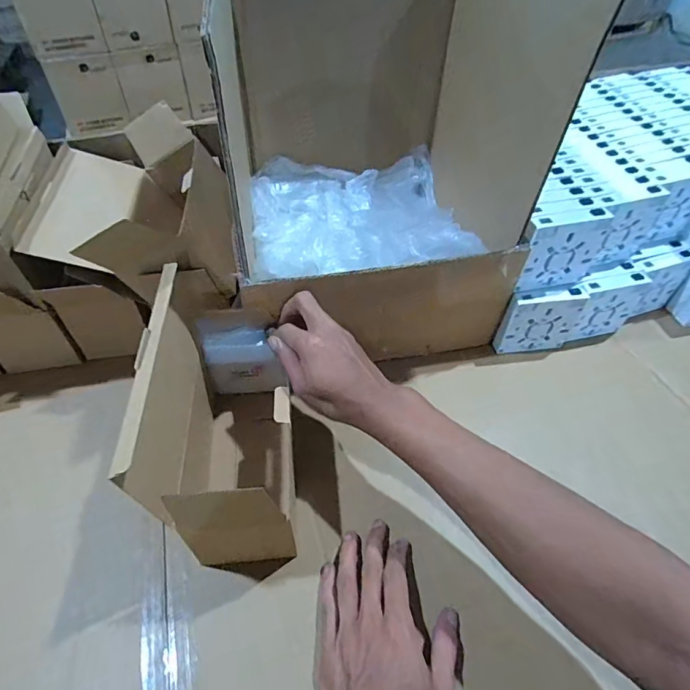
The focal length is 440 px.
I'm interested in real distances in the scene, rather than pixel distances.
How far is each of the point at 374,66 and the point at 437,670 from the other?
66.1 centimetres

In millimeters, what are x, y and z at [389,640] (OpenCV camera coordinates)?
(32, 221, 328)

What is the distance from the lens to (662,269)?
0.583 meters

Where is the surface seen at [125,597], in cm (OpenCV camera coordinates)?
(-19.7, 22.5, 37.4)

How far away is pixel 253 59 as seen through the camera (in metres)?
0.542

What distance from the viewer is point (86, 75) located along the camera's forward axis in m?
2.050

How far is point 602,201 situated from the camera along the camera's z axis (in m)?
0.505

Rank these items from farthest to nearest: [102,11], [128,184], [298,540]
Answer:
[102,11], [128,184], [298,540]

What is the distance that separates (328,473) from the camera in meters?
0.461

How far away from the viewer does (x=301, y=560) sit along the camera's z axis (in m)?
0.401

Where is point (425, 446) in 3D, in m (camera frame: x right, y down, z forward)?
(0.062, 0.081, 0.355)

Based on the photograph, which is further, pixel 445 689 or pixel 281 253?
pixel 281 253

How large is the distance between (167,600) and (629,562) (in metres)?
0.356

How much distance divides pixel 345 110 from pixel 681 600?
2.070 feet

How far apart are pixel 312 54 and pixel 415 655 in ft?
2.132

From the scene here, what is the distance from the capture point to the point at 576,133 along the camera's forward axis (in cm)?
60.5

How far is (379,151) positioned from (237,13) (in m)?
0.268

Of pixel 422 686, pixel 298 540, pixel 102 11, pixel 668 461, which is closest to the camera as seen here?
pixel 422 686

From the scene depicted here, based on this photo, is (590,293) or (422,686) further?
(590,293)

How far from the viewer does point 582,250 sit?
509mm

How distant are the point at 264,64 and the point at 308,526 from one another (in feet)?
1.779

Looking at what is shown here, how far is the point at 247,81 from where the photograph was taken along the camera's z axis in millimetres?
554
